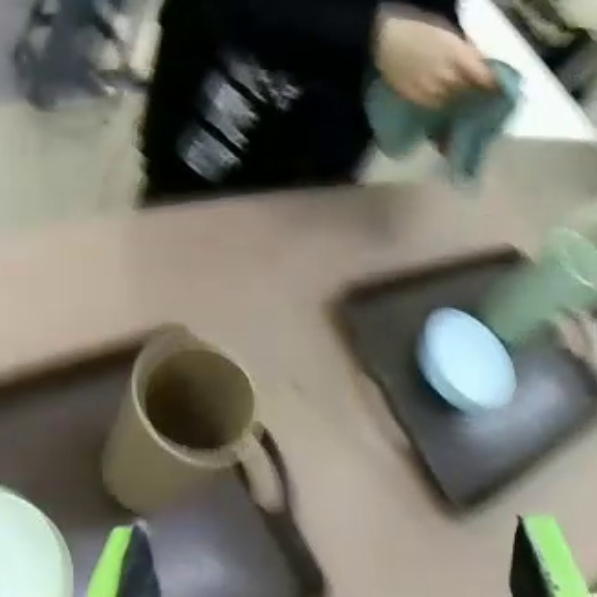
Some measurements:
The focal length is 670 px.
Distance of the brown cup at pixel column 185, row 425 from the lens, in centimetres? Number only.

50.6

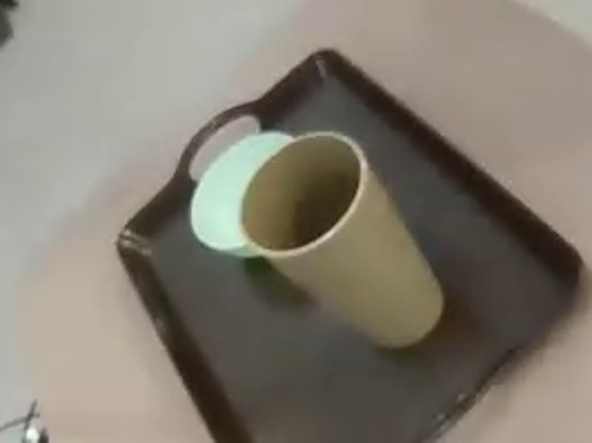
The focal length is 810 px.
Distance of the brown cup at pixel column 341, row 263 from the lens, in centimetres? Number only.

46.9

